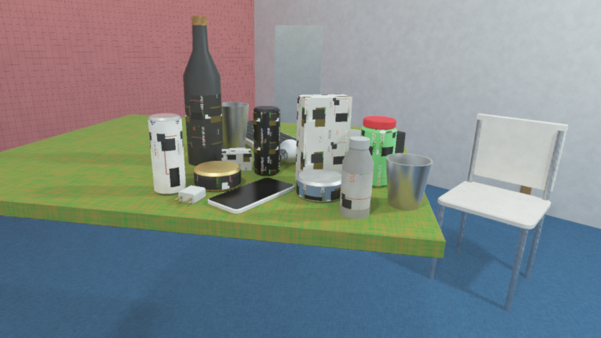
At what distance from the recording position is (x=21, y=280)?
198.6 cm

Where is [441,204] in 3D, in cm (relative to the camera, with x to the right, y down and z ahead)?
(70.9, 17.7, 195.6)

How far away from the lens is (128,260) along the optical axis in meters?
2.195

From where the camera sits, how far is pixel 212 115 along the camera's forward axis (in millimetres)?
806

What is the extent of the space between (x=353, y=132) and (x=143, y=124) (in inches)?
28.47

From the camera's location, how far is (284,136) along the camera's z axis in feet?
3.449

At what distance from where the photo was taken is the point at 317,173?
0.694m

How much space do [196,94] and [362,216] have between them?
1.382 ft

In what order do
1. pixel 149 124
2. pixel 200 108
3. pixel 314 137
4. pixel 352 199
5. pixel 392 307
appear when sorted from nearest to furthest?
pixel 352 199 < pixel 149 124 < pixel 314 137 < pixel 200 108 < pixel 392 307

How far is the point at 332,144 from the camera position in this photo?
2.359 feet

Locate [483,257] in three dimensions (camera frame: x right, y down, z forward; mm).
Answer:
(1099, 528, 2335)

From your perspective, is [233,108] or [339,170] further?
[233,108]

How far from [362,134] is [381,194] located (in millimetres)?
115

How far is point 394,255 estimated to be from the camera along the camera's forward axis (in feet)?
7.619

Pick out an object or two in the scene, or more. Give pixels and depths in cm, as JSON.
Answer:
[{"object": "box", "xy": [322, 131], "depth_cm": 70.5}, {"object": "phone", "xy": [250, 195], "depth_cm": 65.6}, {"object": "bottle", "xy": [202, 99], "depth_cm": 78.8}, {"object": "can", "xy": [318, 186], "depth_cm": 64.2}]

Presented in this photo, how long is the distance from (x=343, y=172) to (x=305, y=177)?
0.319 feet

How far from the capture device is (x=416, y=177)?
1.995ft
